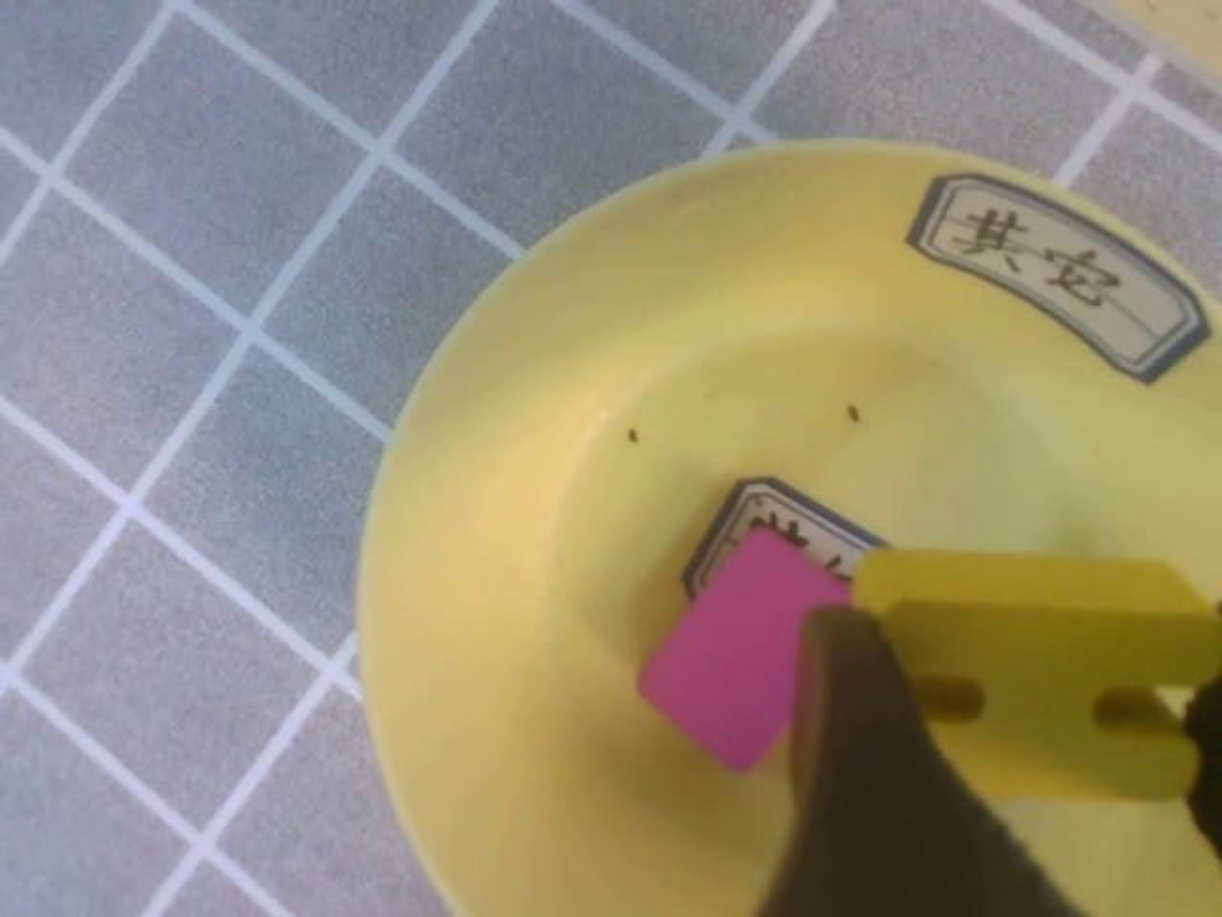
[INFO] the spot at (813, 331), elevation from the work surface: 0.0 cm
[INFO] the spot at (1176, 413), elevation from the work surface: 2.2 cm
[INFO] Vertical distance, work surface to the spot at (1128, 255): 4.2 cm
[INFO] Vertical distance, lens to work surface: 19.1 cm
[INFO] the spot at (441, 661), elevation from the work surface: 3.1 cm
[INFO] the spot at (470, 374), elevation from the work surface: 3.9 cm
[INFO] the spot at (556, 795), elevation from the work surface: 1.9 cm
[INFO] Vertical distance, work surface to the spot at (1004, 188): 4.3 cm
